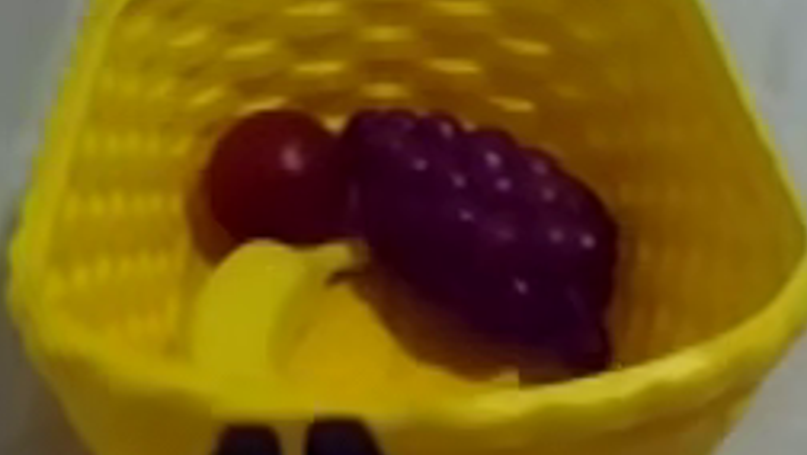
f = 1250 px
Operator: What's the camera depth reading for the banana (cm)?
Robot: 37.2 cm
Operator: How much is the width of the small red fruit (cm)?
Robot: 4.6 cm
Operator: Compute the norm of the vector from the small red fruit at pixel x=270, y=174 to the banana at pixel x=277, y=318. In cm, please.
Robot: 5.6 cm
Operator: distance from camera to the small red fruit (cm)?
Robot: 40.7 cm
